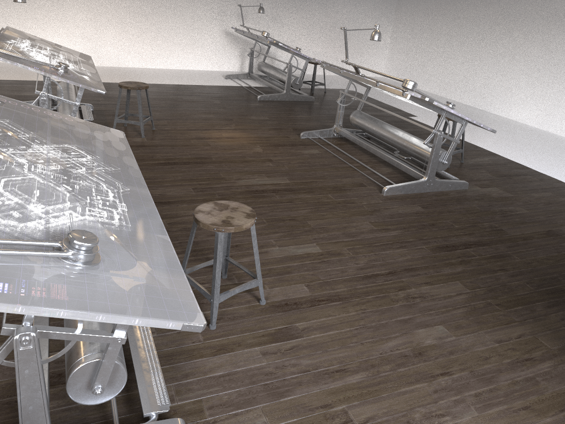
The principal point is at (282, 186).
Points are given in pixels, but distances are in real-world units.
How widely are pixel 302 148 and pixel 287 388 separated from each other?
11.6ft

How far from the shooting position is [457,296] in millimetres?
2916

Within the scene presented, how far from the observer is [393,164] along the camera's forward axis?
493 cm

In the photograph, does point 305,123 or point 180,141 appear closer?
point 180,141

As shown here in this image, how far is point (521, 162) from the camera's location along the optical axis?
19.1ft

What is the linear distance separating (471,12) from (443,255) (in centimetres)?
700

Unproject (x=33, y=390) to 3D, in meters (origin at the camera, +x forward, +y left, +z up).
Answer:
(1.48, 0.75, -0.62)

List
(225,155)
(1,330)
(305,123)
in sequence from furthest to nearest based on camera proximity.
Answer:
(305,123) → (225,155) → (1,330)

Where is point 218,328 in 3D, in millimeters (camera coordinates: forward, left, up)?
(2419, 318, -701)

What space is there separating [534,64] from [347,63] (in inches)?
182

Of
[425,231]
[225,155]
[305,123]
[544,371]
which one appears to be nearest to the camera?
[544,371]

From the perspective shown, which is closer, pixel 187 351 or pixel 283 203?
pixel 187 351

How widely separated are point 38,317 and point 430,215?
298 centimetres

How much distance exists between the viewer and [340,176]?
4.67 m

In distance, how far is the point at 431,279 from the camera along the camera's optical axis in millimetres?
3064

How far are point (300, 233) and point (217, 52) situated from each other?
7.01 metres

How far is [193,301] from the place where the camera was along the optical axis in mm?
1554

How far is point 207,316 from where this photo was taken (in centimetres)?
249

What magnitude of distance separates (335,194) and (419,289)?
1464 mm

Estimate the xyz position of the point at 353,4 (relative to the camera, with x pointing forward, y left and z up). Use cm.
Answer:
(1043, -152, 389)

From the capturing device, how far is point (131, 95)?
6959mm

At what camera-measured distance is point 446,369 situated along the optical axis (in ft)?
7.58

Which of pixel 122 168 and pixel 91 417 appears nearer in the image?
pixel 91 417
